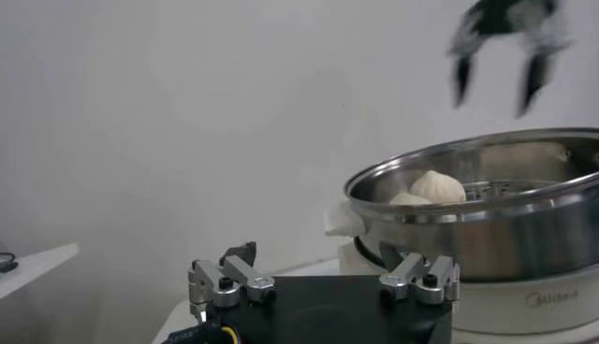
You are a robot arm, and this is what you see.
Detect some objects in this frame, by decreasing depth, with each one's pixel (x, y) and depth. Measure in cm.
white electric cooker base: [571, 300], 25.2 cm
silver metal steamer pot: [531, 210], 23.3 cm

